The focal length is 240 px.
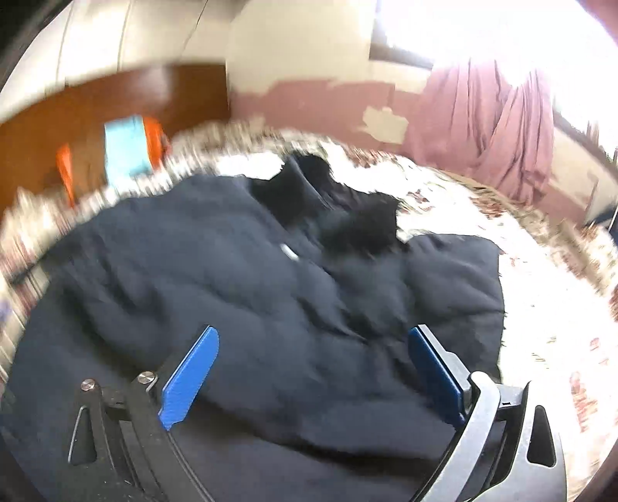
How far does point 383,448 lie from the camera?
0.380 feet

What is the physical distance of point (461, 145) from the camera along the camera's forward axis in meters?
0.728

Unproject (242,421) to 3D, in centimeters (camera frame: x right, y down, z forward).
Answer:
(-5.1, 11.7, 14.2)

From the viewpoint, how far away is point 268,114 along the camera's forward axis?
117.3 cm

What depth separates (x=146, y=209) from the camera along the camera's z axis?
252 mm

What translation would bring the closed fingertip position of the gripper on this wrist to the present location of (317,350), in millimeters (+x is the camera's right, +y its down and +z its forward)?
(4, 39, 67)

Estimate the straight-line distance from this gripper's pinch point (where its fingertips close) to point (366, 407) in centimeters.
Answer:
8.1

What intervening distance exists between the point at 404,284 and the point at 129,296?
281mm

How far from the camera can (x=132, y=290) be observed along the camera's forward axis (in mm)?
180

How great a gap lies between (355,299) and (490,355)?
0.148 meters

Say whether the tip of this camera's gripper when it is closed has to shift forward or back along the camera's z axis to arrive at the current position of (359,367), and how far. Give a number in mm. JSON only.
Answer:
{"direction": "forward", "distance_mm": 47}

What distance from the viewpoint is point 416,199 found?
1.754 ft

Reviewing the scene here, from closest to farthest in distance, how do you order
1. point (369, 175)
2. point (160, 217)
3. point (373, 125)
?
point (160, 217) → point (369, 175) → point (373, 125)

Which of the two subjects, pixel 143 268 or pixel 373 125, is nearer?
pixel 143 268

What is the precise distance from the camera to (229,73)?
109.6cm

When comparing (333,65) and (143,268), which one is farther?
(333,65)

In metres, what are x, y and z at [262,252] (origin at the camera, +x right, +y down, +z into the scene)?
(-0.056, -0.012, 0.271)

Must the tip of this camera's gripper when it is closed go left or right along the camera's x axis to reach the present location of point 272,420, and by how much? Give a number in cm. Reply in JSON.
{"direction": "left", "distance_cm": 3.0}

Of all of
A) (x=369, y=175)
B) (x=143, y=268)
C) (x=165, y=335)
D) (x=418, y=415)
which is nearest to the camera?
(x=418, y=415)

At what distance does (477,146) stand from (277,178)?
0.873 meters

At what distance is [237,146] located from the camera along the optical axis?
894 millimetres

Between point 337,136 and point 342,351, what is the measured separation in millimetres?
1125

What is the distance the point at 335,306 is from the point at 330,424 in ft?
0.397

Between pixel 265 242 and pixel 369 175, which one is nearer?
pixel 265 242

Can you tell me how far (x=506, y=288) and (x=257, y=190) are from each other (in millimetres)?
398

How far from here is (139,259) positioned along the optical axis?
0.202 meters

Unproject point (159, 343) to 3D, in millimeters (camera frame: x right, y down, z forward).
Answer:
(-126, 67, 160)
